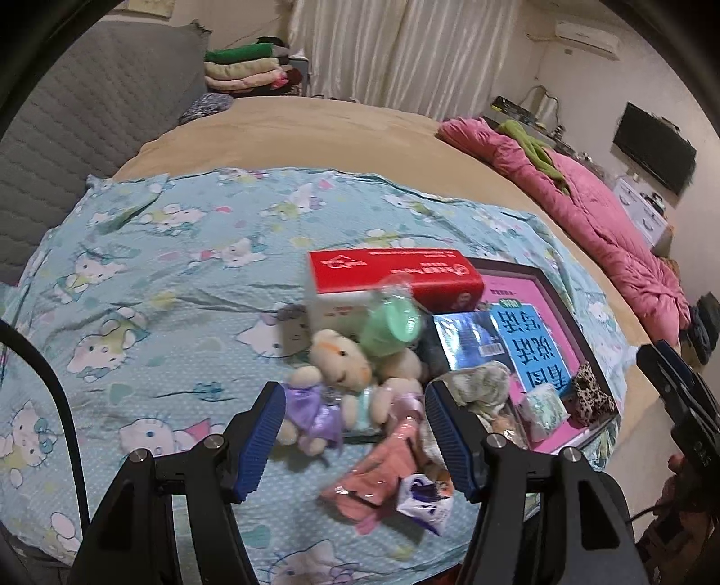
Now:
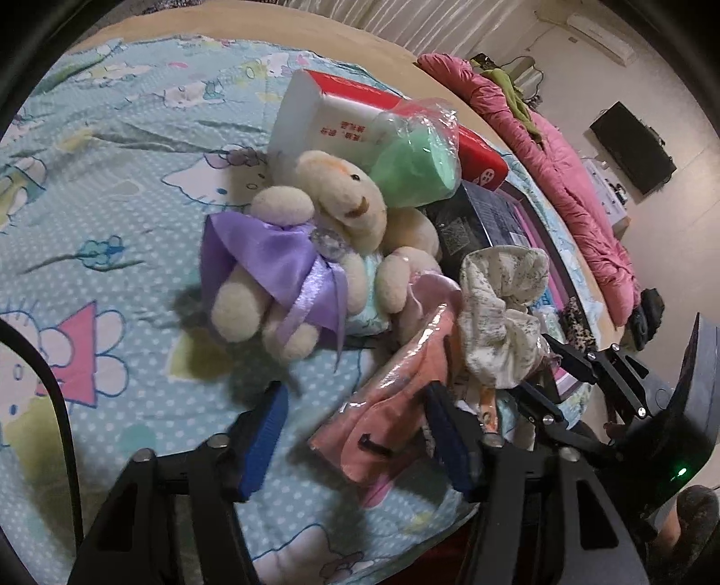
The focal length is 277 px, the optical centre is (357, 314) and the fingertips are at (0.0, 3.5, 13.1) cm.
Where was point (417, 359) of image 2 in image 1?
[384, 452]
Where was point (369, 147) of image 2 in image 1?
[359, 317]
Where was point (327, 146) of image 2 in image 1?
[330, 323]
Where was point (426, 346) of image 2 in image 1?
[391, 445]
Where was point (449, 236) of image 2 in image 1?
[431, 359]
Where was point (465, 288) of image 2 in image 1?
[425, 405]
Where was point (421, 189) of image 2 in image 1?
[390, 346]
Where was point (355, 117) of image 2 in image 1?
[343, 302]
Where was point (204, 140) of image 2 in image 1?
[258, 302]
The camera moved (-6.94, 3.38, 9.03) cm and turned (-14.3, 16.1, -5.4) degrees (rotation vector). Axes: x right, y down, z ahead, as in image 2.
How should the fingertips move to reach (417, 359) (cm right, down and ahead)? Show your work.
Same point in image 1: (384, 452)
Lens distortion: small
Without the rotation = (384, 452) rotated by (14.3, -16.1, 5.4) degrees = (297, 373)
Parallax in x = 297 - 417 = -120 px
Pixels from centre = 297 - 357 = -60 px
Depth = (focal length · move right - pixels from centre · move ahead) / parallax = (277 · (-6.94) - (-60) · 9.03) / (-120) = (-1922.38 - (-541.8)) / (-120) = -1380.58 / (-120) = 11.5 cm
Right of the camera = (x - centre x) · depth / focal length = (417 - 357) · 11.5 / 277 = 2.5 cm
Down from the camera = (y - centre y) · depth / focal length = (359 - 314) · 11.5 / 277 = 1.9 cm
From the fingertips = (right, down, depth) - fingertips = (2.5, 1.9, 11.5) - (0.0, 3.5, 13.1) = (2.5, -1.6, -1.6) cm
Would closing now pinch that exact spot? no
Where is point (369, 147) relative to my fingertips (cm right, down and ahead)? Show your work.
Same point in image 1: (359, 317)
Lens distortion: too large to triangulate
Depth ≈ 13.5 cm
Right of the camera ≈ 0.7 cm
Down from the camera ≈ -9.4 cm
From the fingertips = (right, down, depth) - fingertips = (0.7, -9.4, 13.5) - (0.0, 3.5, 13.1) = (0.7, -12.9, 0.4) cm
Would closing now pinch that exact spot? no
